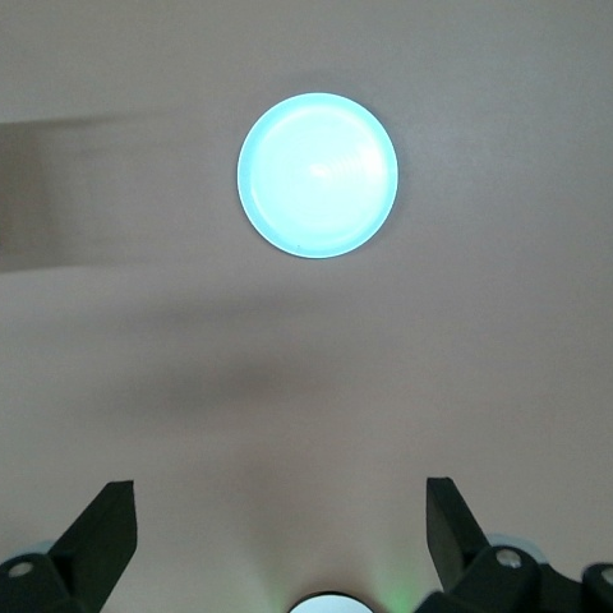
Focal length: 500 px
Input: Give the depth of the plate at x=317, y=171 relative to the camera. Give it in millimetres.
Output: Somewhere near 584 mm.
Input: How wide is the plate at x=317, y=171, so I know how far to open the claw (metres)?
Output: Roughly 0.185 m.
